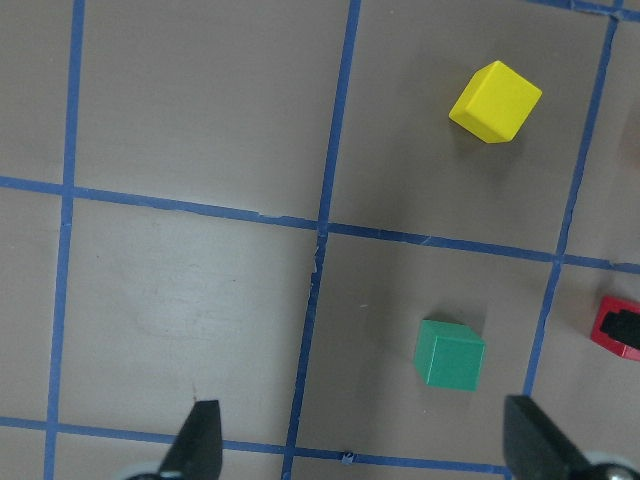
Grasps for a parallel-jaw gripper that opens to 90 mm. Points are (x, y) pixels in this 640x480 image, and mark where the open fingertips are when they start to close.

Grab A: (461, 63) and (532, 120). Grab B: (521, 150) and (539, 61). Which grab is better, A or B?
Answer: A

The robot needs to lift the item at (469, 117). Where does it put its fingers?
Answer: [[443, 93], [522, 135]]

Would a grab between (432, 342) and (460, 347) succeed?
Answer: No

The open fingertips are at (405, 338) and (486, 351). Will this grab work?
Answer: Yes

